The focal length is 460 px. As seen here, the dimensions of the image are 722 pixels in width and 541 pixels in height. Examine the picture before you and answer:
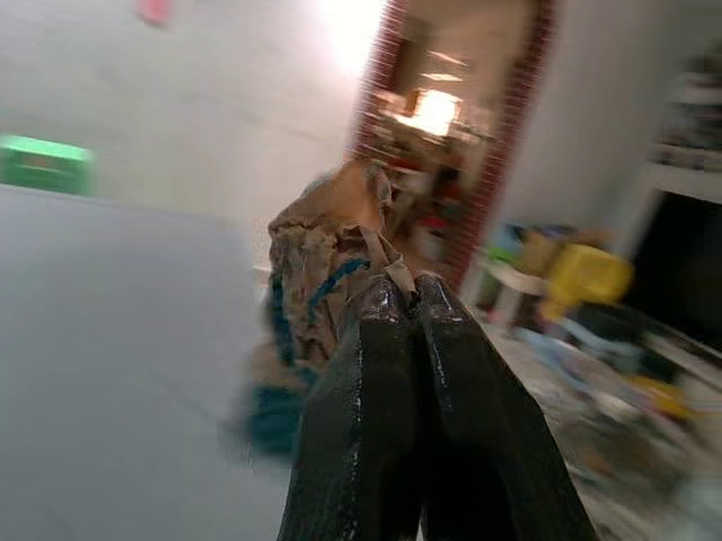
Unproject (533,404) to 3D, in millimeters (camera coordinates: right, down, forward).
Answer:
(25, 20, 65)

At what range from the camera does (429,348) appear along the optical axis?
2.69 inches

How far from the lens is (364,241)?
11.5 centimetres

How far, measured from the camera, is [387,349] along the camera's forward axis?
6.7 cm

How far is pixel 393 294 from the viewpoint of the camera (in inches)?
3.39

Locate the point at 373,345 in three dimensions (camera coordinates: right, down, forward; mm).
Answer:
(2, 12, 68)

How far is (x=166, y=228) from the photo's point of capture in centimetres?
82.4

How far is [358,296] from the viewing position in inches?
3.53

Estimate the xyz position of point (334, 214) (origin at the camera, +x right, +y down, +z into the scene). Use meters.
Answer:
(-0.007, -0.014, 0.128)

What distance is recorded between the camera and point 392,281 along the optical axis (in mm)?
96

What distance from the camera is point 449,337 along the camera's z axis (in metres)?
0.07

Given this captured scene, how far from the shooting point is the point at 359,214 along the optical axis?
0.12m
